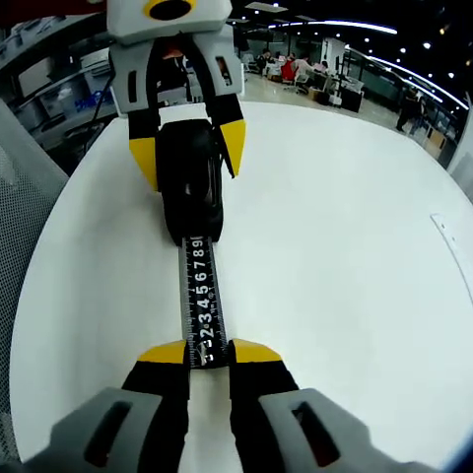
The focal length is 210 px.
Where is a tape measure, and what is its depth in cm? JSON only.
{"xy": [204, 330], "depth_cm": 12.1}
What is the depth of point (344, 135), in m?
0.345
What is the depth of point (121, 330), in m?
0.130
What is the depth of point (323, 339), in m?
0.122
